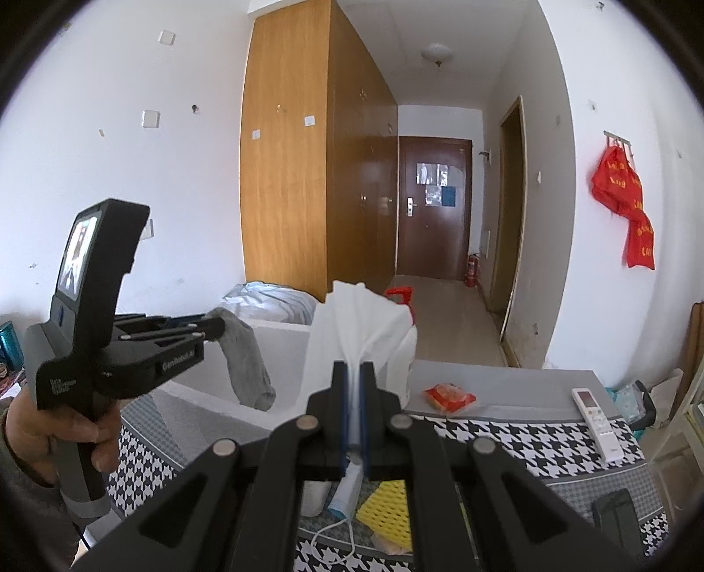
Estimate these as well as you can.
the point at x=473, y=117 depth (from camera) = 2843 millimeters
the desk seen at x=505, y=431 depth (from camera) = 335 millimeters
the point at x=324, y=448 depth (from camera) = 72 millimeters
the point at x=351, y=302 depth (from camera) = 168 millimeters
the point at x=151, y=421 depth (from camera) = 331 millimeters
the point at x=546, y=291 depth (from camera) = 1243 millimeters
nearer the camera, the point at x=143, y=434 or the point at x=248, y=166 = The point at x=143, y=434
